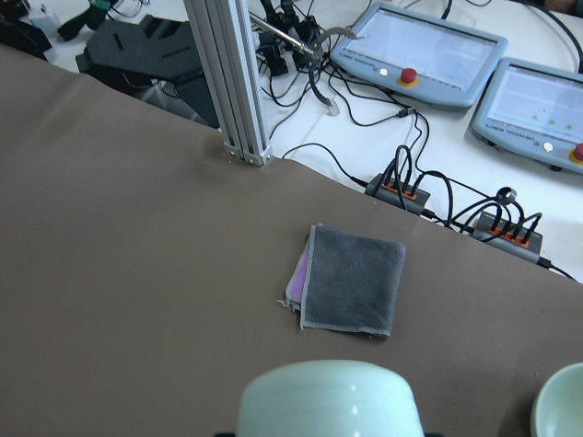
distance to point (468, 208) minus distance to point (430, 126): -0.150 metres.
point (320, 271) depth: 0.532 metres.
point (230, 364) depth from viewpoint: 0.488 metres.
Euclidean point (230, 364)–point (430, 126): 0.554 metres.
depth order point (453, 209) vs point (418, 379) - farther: Point (453, 209).
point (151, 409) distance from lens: 0.468 metres.
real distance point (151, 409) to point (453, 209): 0.518 metres.
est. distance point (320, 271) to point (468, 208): 0.262 metres.
